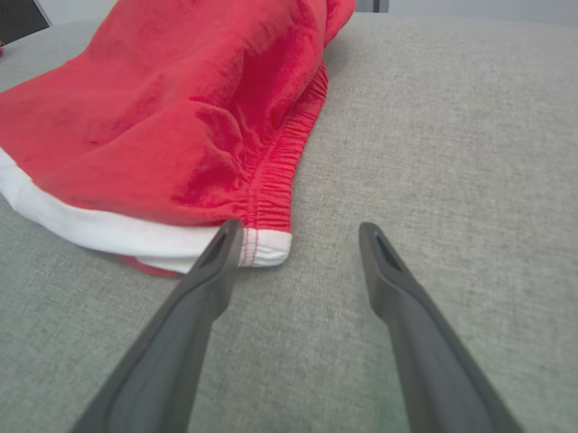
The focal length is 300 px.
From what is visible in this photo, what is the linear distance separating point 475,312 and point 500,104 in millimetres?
125

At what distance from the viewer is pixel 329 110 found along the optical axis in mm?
169

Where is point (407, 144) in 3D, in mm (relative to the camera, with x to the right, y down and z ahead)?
(59, -36, 143)

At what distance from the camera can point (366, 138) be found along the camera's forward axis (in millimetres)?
150

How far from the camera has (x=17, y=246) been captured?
0.476 ft

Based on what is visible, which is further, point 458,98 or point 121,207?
point 458,98

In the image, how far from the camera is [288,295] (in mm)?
109

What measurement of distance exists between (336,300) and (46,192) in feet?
0.465

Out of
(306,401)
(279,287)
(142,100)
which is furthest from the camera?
(142,100)

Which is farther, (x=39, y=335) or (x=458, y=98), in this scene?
(x=458, y=98)

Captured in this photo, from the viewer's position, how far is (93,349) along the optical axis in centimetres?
11.2

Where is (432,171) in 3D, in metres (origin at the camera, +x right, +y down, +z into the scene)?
(0.066, -0.021, 0.131)

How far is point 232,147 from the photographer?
0.132m

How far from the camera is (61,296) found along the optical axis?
0.413ft

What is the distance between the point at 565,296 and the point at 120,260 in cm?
17.1

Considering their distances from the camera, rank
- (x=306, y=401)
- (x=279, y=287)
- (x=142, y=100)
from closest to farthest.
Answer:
(x=306, y=401) < (x=279, y=287) < (x=142, y=100)

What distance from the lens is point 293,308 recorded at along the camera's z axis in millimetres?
106

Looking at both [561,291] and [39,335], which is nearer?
[561,291]

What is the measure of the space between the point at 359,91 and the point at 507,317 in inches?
5.64

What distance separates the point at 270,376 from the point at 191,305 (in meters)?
0.041

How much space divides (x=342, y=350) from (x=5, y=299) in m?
0.147

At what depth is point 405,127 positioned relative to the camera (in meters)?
0.151

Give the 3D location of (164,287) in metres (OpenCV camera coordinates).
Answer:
(-0.050, 0.029, 0.121)
